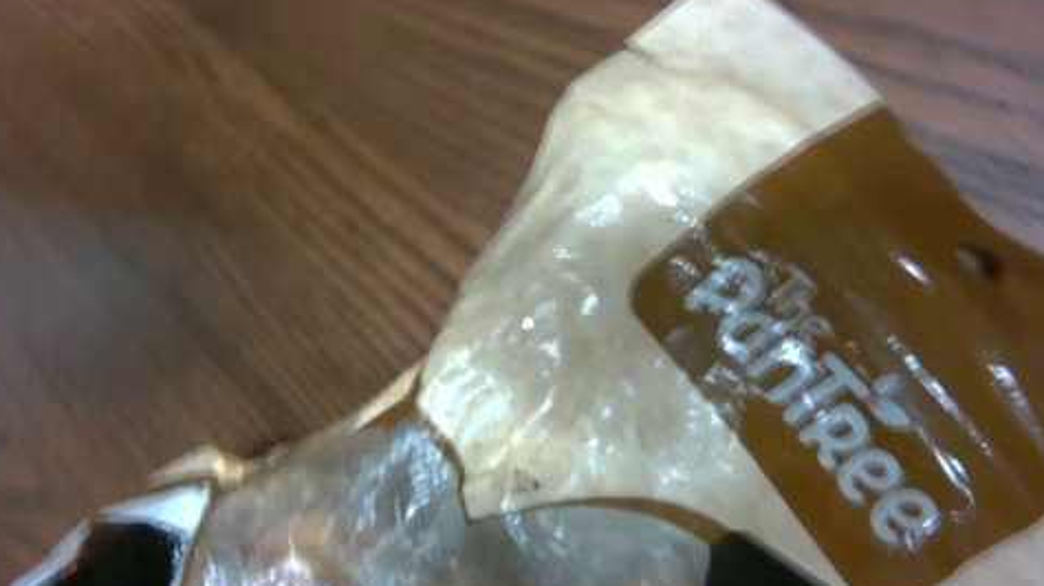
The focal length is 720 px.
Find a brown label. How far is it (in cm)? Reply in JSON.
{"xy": [932, 384], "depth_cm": 11.6}
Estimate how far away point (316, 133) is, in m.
0.206
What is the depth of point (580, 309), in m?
0.138
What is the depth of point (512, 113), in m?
0.180
